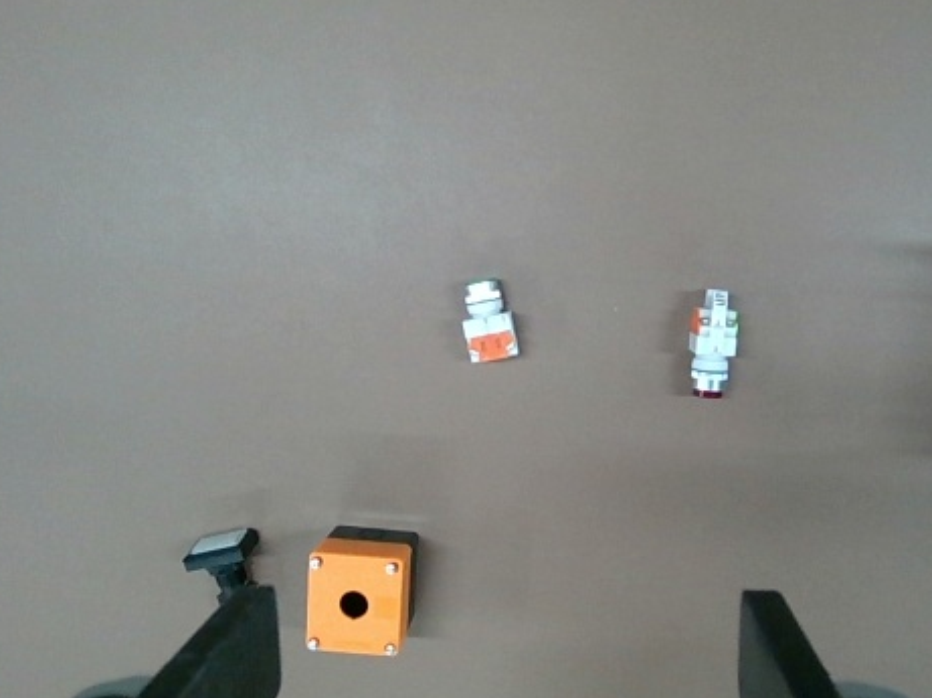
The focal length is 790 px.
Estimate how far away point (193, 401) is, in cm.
64.1
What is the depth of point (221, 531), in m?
0.651
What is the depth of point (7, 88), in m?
0.620
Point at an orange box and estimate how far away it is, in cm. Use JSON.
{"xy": [360, 567], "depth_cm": 58.9}
